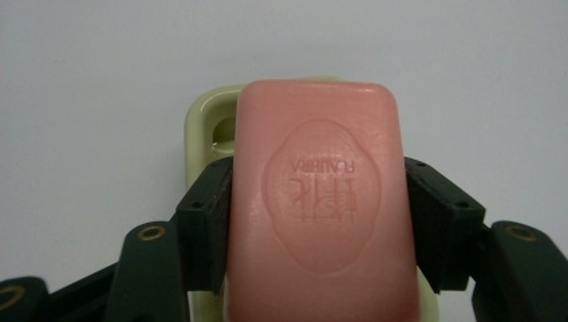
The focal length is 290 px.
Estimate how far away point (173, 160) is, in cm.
15.7
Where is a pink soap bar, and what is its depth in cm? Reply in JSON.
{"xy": [322, 264], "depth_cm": 7.3}
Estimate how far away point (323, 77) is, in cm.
18.1
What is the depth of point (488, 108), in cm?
18.1
